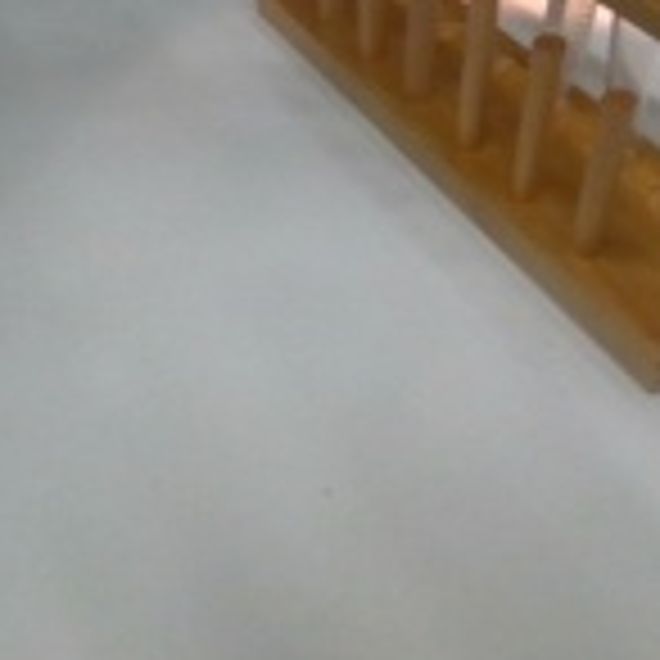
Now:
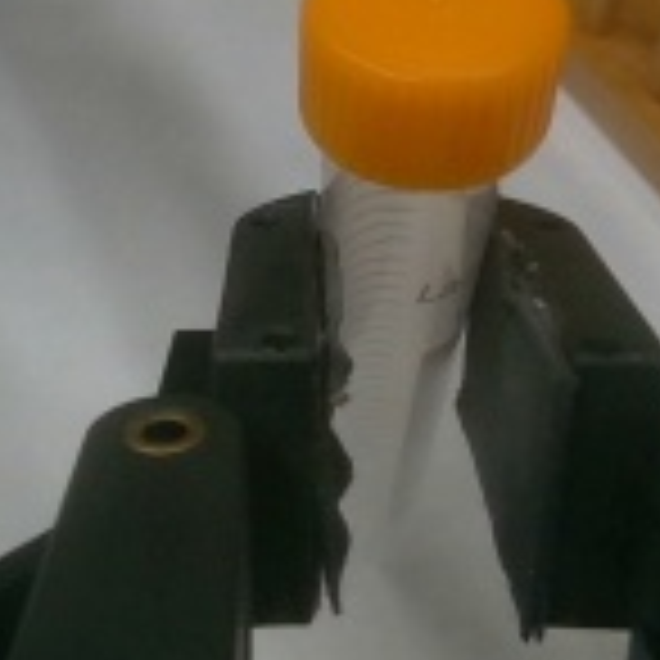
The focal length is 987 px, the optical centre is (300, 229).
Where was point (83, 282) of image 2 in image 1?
[78, 455]
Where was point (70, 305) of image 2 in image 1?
[67, 477]
